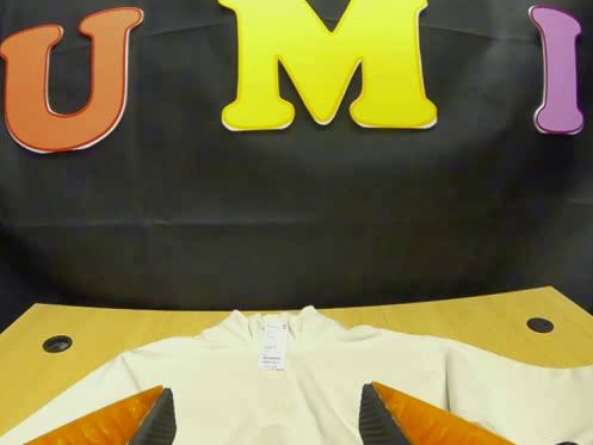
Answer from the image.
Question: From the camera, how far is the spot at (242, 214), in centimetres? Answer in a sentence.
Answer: From the viewpoint of this photo, the spot at (242, 214) is 60.1 centimetres away.

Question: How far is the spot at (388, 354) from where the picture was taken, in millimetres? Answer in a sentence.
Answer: The camera is separated from the spot at (388, 354) by 463 millimetres.

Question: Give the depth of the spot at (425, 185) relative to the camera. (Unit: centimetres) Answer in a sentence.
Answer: Looking through the camera, the spot at (425, 185) is about 60.2 centimetres away.

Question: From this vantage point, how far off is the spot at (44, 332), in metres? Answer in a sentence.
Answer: In camera coordinates, the spot at (44, 332) has a depth of 0.516 metres.

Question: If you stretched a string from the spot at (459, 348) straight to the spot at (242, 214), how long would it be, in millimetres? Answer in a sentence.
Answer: Measured in 3D, the distance from the spot at (459, 348) to the spot at (242, 214) is 401 millimetres.

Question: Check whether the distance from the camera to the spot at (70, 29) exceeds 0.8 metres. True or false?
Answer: false

